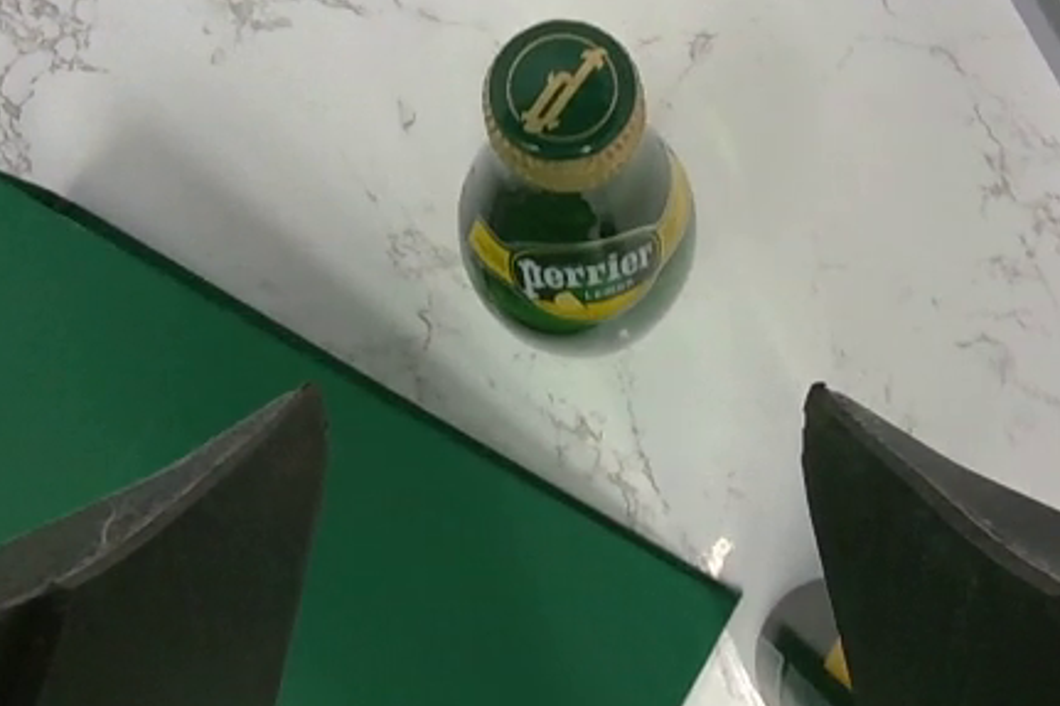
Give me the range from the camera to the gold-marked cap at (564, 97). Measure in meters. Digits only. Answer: 0.160
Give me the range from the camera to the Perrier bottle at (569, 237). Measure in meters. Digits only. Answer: 0.202
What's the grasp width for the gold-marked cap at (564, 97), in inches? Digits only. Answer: 1.0
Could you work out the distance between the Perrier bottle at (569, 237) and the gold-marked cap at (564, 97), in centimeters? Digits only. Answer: 4.7
